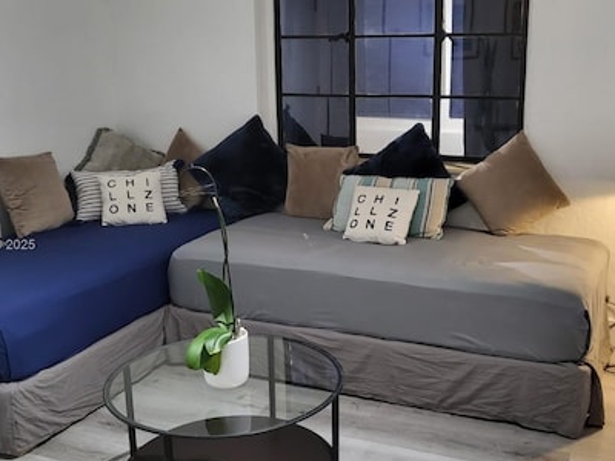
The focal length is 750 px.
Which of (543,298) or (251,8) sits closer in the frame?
(543,298)

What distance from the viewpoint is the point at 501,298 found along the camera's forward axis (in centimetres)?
289

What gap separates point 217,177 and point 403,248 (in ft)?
4.25

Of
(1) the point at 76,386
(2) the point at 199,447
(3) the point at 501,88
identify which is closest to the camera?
(2) the point at 199,447

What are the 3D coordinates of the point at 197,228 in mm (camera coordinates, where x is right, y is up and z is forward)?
(-580, 11, 4005)

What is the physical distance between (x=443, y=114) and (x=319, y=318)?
1.52m

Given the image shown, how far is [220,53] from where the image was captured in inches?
172

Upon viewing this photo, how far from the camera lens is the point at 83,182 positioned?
417 cm

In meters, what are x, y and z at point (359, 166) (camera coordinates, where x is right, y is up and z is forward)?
(0.27, 0.33, 3.89)

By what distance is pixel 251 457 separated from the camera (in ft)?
8.26

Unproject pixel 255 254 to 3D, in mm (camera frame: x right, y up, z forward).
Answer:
(-233, -109, 3427)

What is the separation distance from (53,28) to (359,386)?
2620 millimetres

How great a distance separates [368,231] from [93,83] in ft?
6.75

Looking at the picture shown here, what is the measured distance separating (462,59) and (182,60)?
5.36ft

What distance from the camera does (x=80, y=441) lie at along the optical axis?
2934mm

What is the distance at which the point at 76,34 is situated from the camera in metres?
4.39

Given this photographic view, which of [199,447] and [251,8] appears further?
[251,8]

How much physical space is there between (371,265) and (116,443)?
1.25m

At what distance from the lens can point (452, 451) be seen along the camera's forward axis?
2792 millimetres

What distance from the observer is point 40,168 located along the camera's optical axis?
4.02m

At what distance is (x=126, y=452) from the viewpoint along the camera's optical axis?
2849 millimetres

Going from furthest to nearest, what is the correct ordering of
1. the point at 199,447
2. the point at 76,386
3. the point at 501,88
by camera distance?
the point at 501,88
the point at 76,386
the point at 199,447

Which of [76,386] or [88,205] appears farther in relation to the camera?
[88,205]
